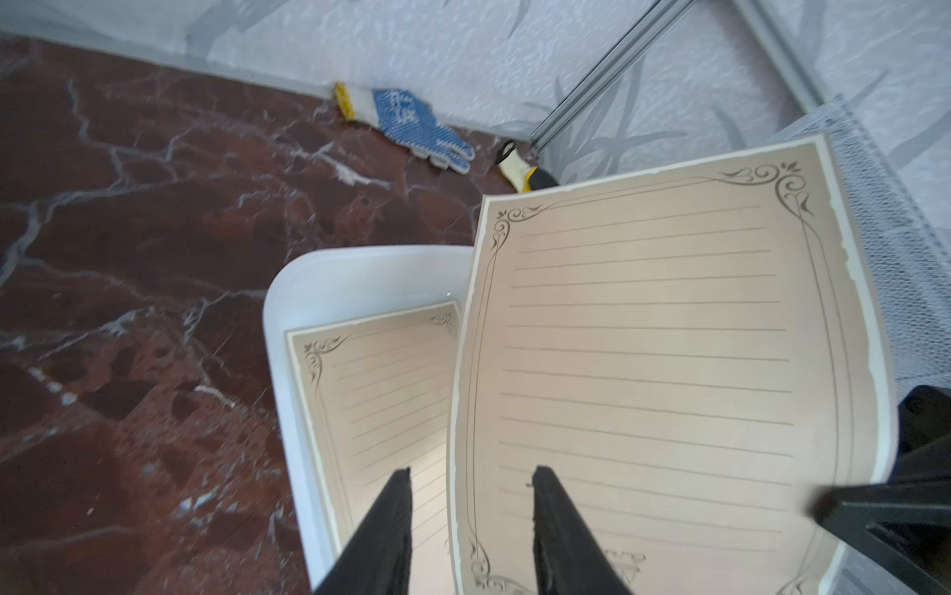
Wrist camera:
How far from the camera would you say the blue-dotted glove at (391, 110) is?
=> 44.4 centimetres.
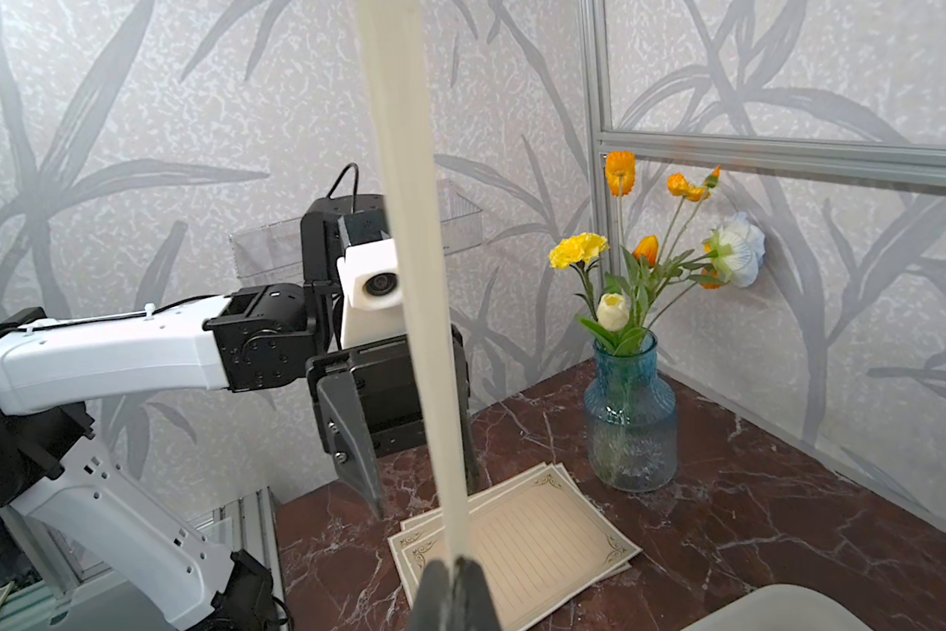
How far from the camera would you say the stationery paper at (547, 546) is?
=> 65.2 centimetres.
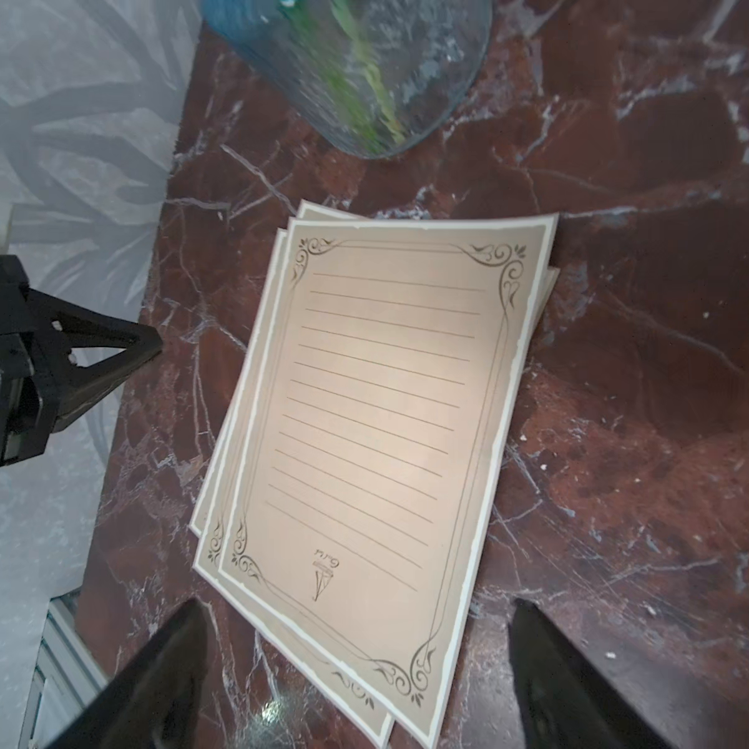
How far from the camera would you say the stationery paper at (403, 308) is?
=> 25.3 centimetres.
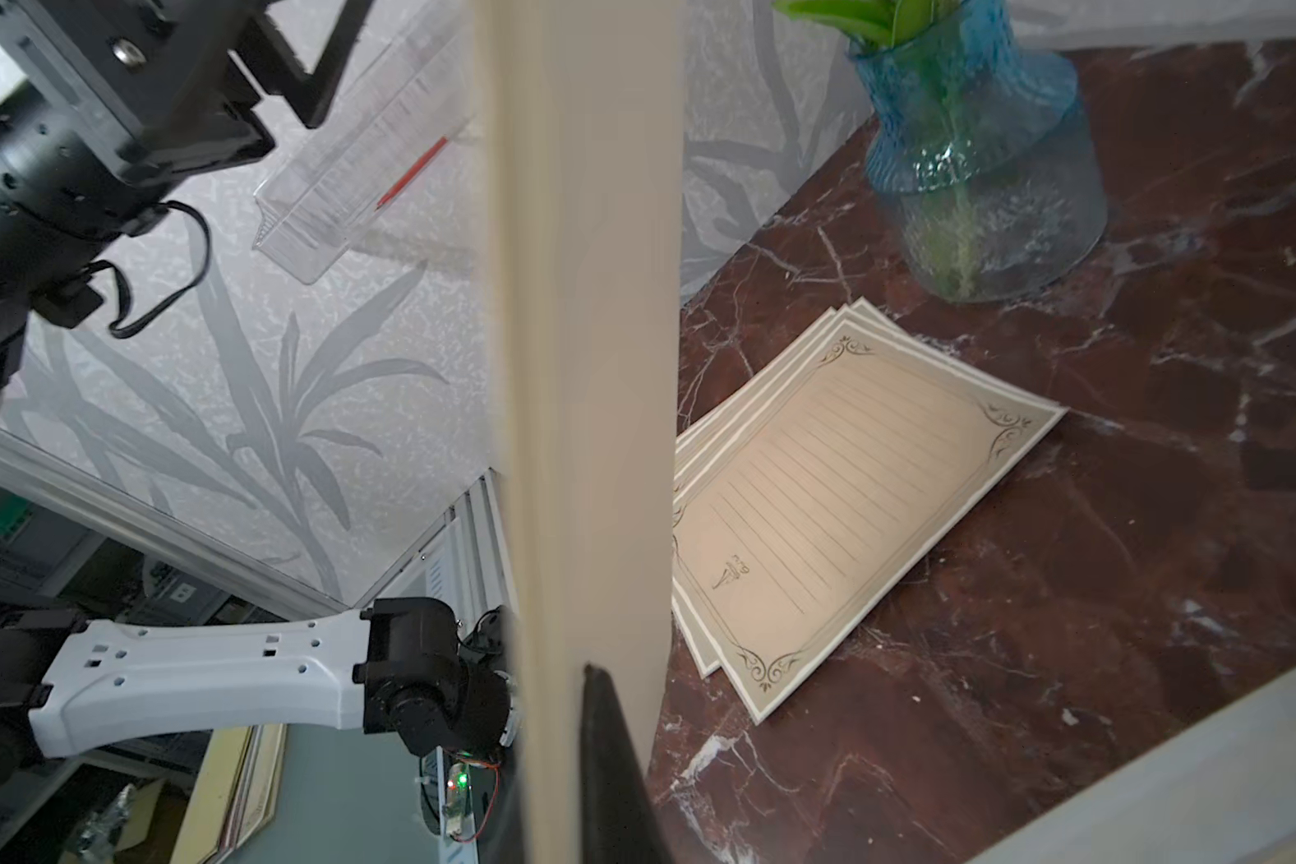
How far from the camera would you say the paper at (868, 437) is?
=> 41.0 centimetres.
